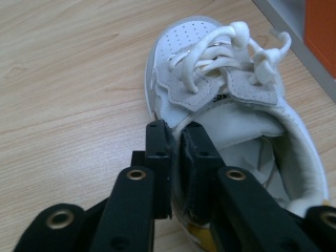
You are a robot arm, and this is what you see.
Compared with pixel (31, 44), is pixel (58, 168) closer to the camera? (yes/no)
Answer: yes
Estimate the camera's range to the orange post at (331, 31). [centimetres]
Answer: approximately 14.9 centimetres
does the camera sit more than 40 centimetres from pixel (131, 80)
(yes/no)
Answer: no
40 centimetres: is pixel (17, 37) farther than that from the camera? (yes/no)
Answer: no
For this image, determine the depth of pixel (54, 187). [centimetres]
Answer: approximately 15.3 centimetres
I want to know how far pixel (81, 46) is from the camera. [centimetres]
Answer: approximately 20.6 centimetres
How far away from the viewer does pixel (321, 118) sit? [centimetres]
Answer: approximately 16.2 centimetres
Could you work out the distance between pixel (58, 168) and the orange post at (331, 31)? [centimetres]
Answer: approximately 20.2 centimetres
